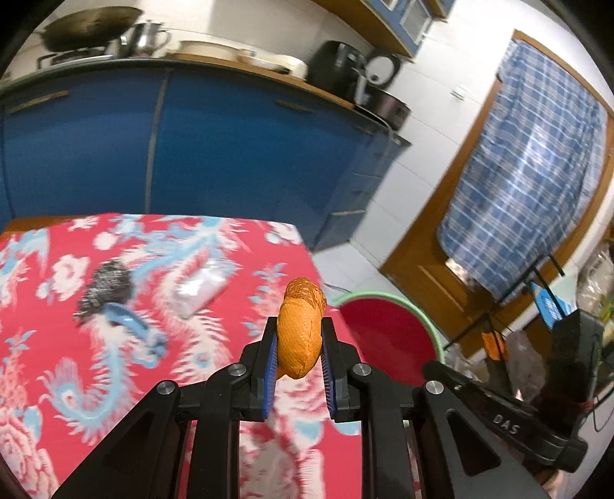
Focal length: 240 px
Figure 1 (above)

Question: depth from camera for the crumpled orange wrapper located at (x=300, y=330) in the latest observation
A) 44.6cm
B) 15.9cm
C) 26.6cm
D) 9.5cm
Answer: D)

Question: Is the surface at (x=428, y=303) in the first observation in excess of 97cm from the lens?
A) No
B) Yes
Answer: B)

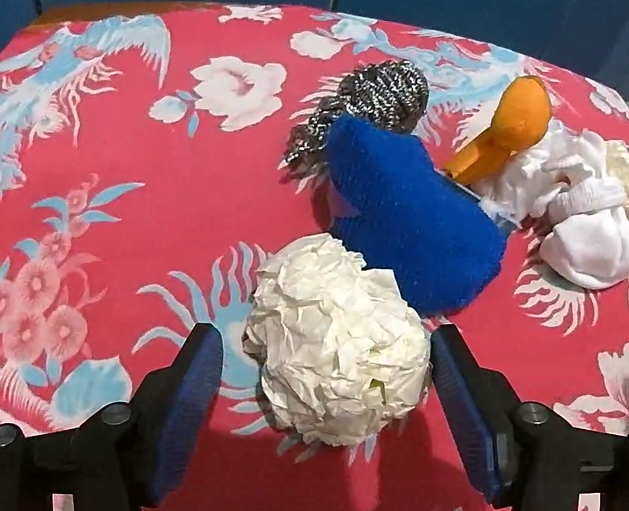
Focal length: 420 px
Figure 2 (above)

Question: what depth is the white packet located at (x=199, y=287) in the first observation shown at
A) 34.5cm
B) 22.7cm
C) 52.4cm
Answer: B)

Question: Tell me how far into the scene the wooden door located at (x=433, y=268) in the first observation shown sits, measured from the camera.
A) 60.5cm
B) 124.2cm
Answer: B)

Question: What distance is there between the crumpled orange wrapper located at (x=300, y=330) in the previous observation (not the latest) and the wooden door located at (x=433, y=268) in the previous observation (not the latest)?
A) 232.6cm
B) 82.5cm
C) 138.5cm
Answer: C)

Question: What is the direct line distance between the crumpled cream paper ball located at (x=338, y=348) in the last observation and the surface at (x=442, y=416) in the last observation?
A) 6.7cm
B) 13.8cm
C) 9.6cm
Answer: A)

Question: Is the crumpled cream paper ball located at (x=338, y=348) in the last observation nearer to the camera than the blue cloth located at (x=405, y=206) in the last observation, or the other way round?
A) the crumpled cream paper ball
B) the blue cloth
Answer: A)

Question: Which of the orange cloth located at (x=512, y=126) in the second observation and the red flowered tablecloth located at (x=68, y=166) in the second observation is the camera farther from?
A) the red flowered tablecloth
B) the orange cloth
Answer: A)

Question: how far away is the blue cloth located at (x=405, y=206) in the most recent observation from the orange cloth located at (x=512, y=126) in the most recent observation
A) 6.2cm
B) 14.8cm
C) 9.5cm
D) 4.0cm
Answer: A)

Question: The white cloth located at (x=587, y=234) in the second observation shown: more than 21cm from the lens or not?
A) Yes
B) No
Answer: B)

